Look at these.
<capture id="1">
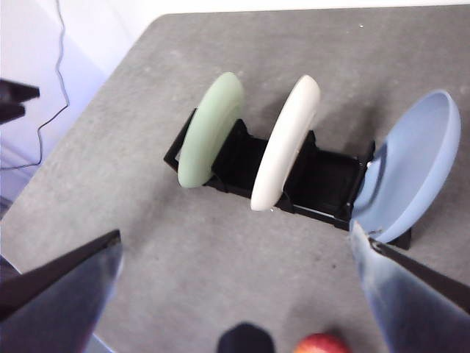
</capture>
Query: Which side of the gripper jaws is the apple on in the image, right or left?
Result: right
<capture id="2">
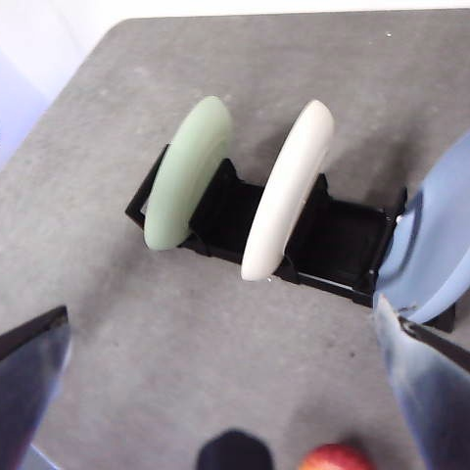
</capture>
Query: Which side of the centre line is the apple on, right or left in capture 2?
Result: right
